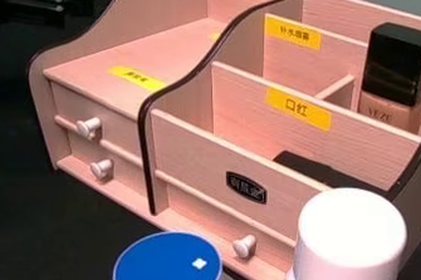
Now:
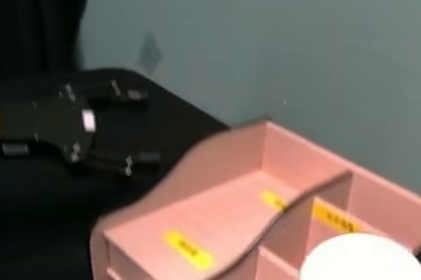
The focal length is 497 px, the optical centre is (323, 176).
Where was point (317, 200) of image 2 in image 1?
[268, 16]
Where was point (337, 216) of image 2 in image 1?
[291, 28]
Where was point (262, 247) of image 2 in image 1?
[215, 61]
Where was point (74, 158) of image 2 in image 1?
out of view
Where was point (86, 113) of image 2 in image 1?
out of view
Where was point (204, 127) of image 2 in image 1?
hidden
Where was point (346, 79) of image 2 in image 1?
out of view
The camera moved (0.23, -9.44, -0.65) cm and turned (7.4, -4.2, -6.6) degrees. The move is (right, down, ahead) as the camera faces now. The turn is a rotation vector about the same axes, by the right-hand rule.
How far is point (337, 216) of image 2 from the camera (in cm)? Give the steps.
In image 1: (291, 28)
Lens distortion: small
Corrected for the turn = (291, 28) rotated by (-7.4, 4.2, 6.6) degrees = (341, 95)
Disparity in y = 95 − 216 = -121 px
Pixels from centre = 95 − 176 = -81 px
Depth = (focal length × move down − pixels from centre × move ahead) ÷ disparity = (497 × (-9.44) − (-81) × (-0.65)) ÷ (-121) = (-4691.68 − 52.65) ÷ (-121) = -4744.33 ÷ (-121) = 39.2 cm
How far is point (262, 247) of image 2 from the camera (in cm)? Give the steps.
In image 1: (215, 61)
Lens distortion: small
Corrected for the turn = (215, 61) rotated by (-7.4, 4.2, 6.6) degrees = (264, 119)
Disparity in y = 119 − 247 = -128 px
Pixels from centre = 119 − 176 = -57 px
Depth = (focal length × move down − pixels from centre × move ahead) ÷ disparity = (497 × (-9.44) − (-57) × (-0.65)) ÷ (-128) = (-4691.68 − 37.05) ÷ (-128) = -4728.73 ÷ (-128) = 36.9 cm
